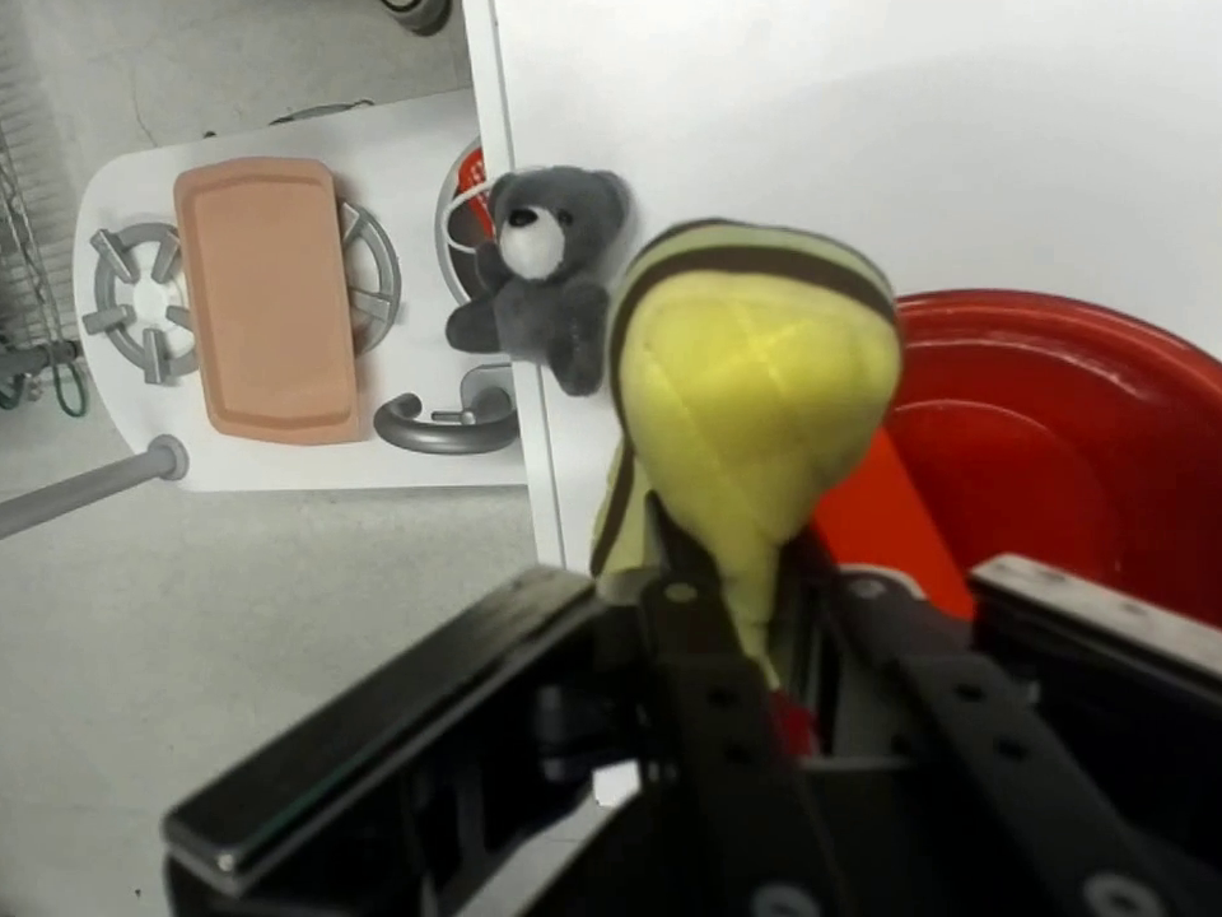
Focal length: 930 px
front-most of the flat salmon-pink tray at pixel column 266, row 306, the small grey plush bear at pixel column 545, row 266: small grey plush bear
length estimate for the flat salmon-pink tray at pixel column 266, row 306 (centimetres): 22.0
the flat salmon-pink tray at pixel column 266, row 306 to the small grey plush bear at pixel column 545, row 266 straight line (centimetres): 54.3
